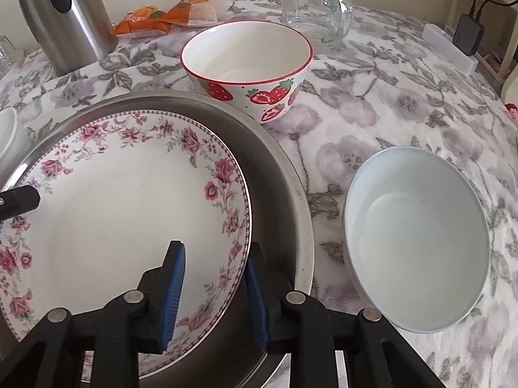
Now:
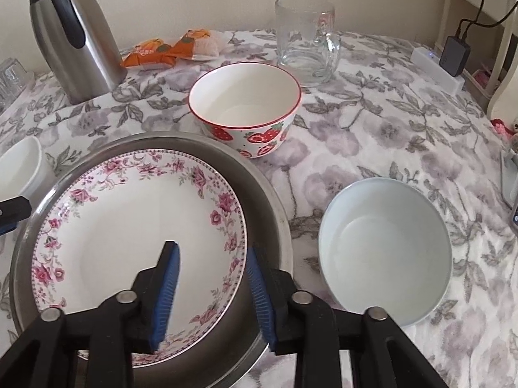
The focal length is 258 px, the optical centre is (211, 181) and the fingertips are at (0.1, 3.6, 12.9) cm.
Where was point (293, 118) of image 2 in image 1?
[302, 82]
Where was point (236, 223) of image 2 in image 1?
[238, 196]
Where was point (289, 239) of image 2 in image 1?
[307, 217]
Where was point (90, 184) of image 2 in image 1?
[64, 153]
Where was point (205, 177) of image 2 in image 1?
[199, 140]
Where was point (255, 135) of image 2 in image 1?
[259, 94]
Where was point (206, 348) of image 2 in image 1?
[199, 361]
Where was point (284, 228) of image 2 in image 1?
[301, 203]
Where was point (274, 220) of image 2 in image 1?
[288, 193]
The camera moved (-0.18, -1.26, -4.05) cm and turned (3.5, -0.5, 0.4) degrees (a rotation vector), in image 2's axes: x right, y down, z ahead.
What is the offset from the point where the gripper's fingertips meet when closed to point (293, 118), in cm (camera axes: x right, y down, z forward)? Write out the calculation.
Match in image 1: (302, 82)
Lens distortion: too large to triangulate
Depth ≈ 22.8 cm
Right of the camera ≈ 7.8 cm
Down from the camera ≈ -5.9 cm
Offset = (right, down, depth) − fingertips = (7.8, -5.9, 22.8) − (0.1, 3.6, 12.9) = (7.7, -9.5, 9.9) cm
Between the fingers? no
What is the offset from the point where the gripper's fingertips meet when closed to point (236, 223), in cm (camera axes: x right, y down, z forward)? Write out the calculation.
Match in image 1: (238, 196)
Lens distortion: small
Without the rotation = (238, 196) rotated by (-3.5, 0.5, -0.4) degrees = (241, 212)
Parallax in y = 212 − 223 = -11 px
Pixels from centre = 212 − 181 = 31 px
Depth = (focal length × move down − pixels from centre × move ahead) ÷ parallax = (258 × (-1.26) − 31 × (-4.05)) ÷ (-11) = (-325.08 − (-125.55)) ÷ (-11) = -199.53 ÷ (-11) = 18.1 cm
Right of the camera = (x − centre x) × depth ÷ focal length = (236 − 211) × 18.1 ÷ 258 = 1.8 cm
Down from the camera = (y − centre y) × depth ÷ focal length = (223 − 181) × 18.1 ÷ 258 = 2.9 cm
Offset = (right, down, depth) − fingertips = (1.8, 2.9, 18.1) − (0.1, 3.6, 12.9) = (1.7, -0.7, 5.2) cm
Between the fingers? no
